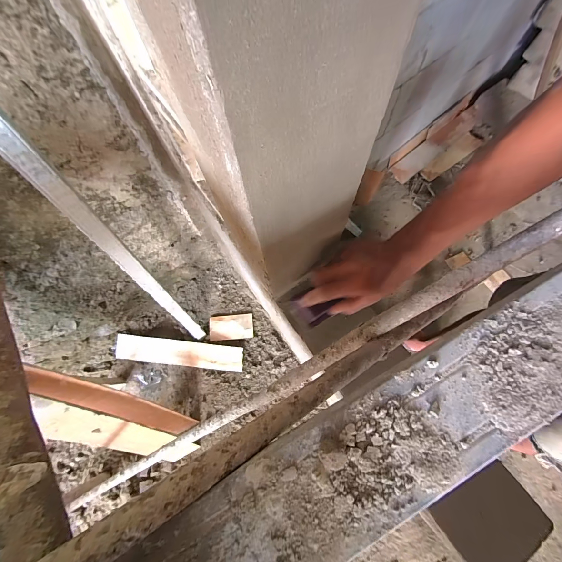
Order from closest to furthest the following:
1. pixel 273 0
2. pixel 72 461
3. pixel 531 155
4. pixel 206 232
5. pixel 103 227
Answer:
pixel 273 0 → pixel 531 155 → pixel 103 227 → pixel 206 232 → pixel 72 461

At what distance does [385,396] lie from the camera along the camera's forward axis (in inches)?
7.38

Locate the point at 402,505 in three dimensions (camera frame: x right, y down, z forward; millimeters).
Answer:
(76, 140, 167)

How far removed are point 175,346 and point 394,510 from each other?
106.8 cm

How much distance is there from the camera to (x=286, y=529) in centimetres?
16.6

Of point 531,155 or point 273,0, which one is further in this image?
point 531,155

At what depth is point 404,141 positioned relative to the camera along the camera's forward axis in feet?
4.24

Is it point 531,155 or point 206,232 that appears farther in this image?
point 206,232

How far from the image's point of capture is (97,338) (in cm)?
103.4

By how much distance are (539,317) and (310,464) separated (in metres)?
0.20

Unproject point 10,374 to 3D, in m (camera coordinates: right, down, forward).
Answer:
(-0.191, 0.066, 0.189)

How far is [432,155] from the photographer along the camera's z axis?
1.35 meters

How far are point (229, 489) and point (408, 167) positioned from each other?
1514mm

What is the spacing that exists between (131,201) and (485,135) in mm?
1682

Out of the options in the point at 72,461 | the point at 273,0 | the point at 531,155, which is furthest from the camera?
the point at 72,461

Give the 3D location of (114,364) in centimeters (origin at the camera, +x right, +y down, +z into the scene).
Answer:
(-69.6, 35.0, 112.3)

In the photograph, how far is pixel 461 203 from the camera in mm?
325

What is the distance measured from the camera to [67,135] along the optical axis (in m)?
0.50

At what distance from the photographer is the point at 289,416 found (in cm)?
21.6

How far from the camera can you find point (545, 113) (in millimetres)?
270

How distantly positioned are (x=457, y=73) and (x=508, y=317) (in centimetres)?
138.6

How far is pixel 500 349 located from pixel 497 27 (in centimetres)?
146.8

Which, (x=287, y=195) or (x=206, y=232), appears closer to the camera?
(x=287, y=195)
